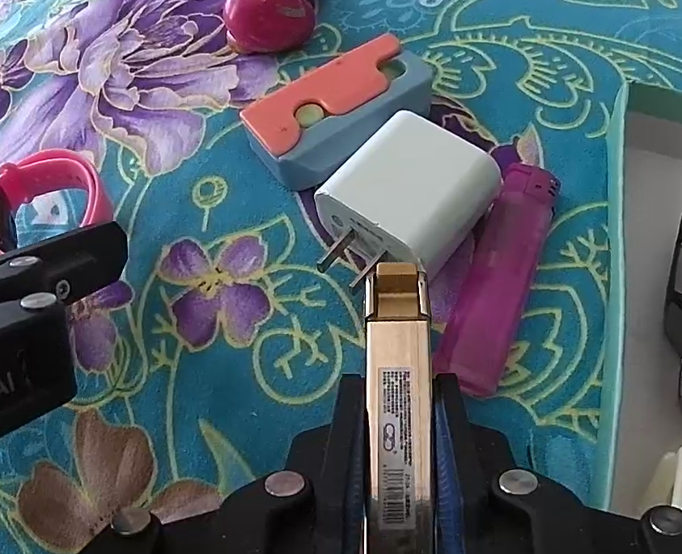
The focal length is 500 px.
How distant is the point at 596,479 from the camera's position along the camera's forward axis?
0.336 ft

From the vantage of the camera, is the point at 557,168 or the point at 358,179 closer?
the point at 358,179

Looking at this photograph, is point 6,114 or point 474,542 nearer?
point 474,542

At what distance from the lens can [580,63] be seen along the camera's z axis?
7.36 inches

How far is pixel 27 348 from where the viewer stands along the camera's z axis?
75 millimetres

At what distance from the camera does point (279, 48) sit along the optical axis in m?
0.204

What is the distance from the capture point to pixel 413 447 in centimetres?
10.0

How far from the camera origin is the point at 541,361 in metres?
0.134

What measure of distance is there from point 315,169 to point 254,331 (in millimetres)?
57

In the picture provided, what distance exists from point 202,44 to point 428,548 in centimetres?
24.1

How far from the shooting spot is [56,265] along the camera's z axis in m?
0.112

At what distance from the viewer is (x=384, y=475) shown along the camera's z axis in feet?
0.320

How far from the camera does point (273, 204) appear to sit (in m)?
0.173

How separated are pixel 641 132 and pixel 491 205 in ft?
0.232

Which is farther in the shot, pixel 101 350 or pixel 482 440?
pixel 101 350

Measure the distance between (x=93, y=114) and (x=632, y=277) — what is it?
24.0 centimetres

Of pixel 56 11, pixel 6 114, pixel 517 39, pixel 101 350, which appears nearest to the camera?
pixel 101 350

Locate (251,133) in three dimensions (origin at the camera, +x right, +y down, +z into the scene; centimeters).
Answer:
(-3.3, -5.1, 17.2)

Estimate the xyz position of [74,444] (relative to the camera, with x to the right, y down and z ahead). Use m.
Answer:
(-0.086, 0.053, 0.136)

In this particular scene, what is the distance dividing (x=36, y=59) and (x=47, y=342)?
265 mm

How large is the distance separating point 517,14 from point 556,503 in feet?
0.723

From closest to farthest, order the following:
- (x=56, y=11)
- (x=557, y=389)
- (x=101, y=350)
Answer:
(x=557, y=389) < (x=101, y=350) < (x=56, y=11)

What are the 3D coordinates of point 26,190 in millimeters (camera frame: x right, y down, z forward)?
(-120, -31, 159)
